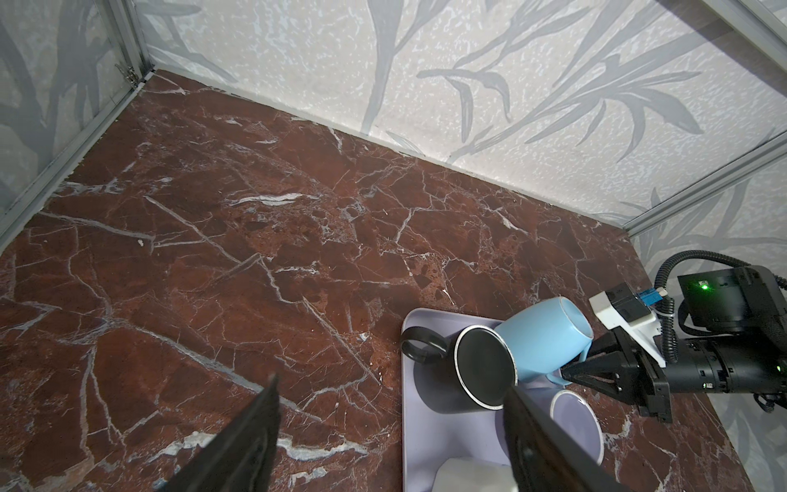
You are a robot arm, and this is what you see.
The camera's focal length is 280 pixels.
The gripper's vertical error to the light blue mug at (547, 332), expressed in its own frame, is 0.170 m down.
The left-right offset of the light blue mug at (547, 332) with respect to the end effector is 0.203 m to the right.
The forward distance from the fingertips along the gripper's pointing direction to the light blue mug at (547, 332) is 0.210 m.
